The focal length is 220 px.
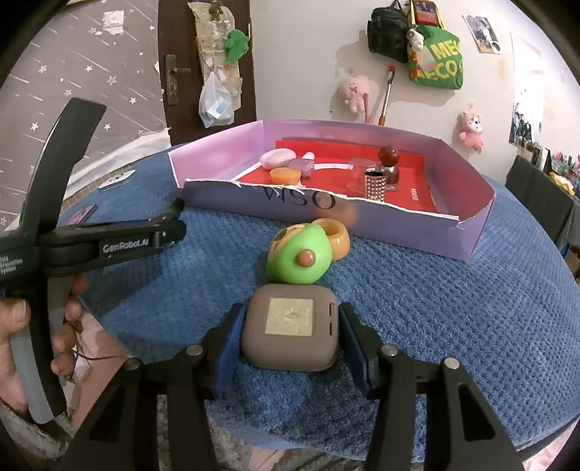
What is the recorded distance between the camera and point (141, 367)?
0.060 metres

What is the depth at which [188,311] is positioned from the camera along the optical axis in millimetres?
131

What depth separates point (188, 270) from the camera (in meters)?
0.160

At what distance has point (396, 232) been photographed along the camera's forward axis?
0.525 feet

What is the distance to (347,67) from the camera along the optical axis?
0.947 metres

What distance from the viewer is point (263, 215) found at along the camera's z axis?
205 mm

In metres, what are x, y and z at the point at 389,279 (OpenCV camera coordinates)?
(0.069, 0.019, 0.143)

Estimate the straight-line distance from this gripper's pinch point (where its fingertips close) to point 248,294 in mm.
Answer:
32

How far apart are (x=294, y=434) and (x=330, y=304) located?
0.068 meters

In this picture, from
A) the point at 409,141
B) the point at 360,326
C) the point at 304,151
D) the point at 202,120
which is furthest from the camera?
the point at 202,120

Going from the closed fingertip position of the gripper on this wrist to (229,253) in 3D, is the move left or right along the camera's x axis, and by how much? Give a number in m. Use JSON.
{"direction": "left", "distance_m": 0.050}

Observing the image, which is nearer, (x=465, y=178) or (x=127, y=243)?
(x=127, y=243)

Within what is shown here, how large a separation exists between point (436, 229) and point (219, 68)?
1262mm

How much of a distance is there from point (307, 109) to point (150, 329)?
1.486m

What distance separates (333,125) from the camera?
31.7 centimetres

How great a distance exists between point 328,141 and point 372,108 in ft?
3.549

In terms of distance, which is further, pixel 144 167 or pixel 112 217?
pixel 144 167

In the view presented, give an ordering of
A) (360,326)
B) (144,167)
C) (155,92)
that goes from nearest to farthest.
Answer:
(360,326) → (144,167) → (155,92)

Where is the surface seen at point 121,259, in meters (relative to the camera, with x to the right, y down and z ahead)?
(-0.095, 0.004, 0.099)

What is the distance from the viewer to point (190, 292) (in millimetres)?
143

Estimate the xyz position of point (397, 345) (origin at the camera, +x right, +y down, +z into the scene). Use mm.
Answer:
(59, 52, 106)

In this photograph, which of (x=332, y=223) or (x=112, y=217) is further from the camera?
(x=112, y=217)

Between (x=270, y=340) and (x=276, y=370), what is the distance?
0.020m

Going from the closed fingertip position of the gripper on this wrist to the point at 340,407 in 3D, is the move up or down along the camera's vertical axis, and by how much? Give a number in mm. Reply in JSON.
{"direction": "down", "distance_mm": 37}

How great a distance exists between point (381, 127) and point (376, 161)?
0.057m

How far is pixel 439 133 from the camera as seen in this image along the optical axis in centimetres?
97.4

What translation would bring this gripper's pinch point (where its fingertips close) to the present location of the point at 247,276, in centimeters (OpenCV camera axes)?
(-3.1, -1.9, 2.4)
